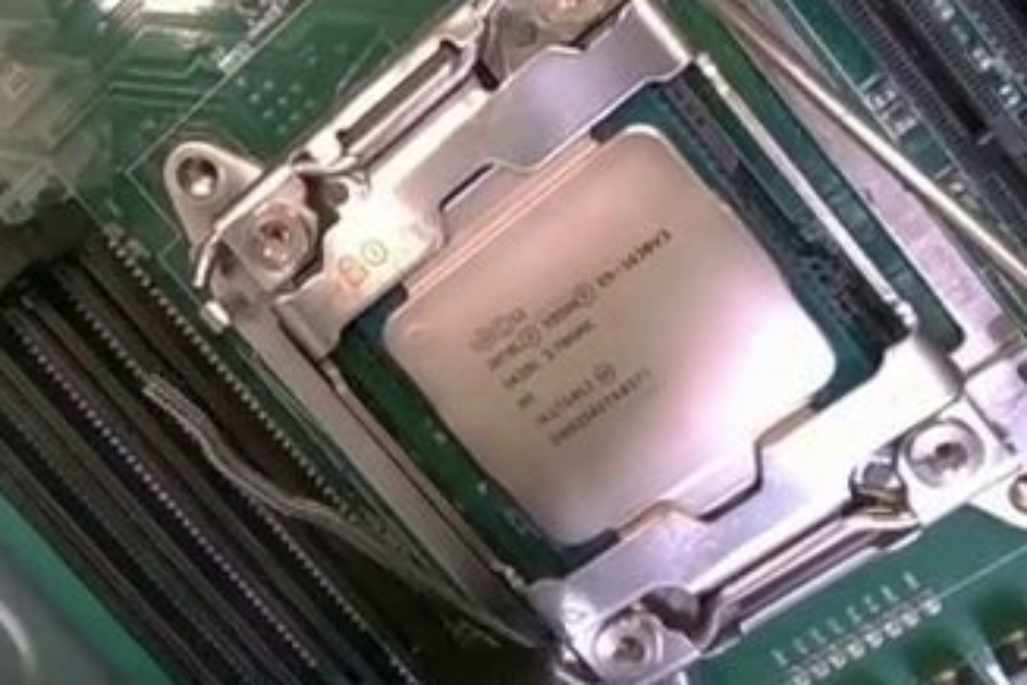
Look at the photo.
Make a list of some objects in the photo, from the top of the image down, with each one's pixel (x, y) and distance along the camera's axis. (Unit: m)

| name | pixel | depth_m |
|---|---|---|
| silver screw | [196, 177] | 0.160 |
| silver screw | [277, 243] | 0.153 |
| silver computer processor | [610, 344] | 0.146 |
| silver screw | [943, 454] | 0.144 |

